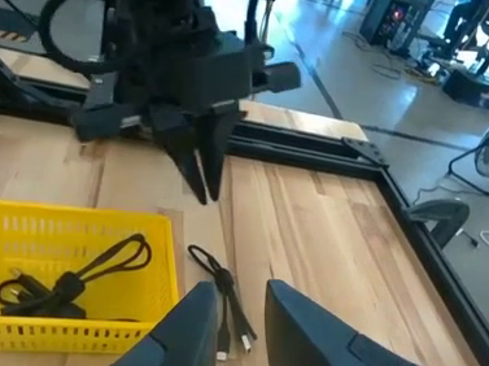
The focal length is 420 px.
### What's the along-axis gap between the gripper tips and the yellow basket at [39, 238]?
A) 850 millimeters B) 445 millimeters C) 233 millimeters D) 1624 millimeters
C)

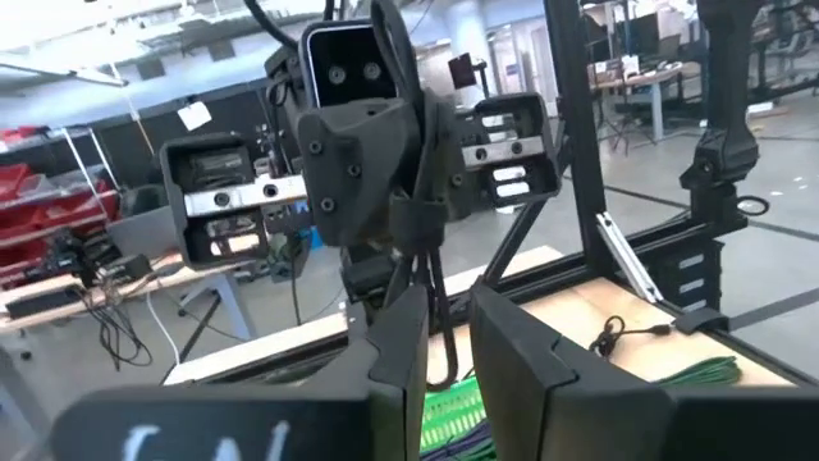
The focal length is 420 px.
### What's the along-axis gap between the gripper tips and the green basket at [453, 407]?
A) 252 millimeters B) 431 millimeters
A)

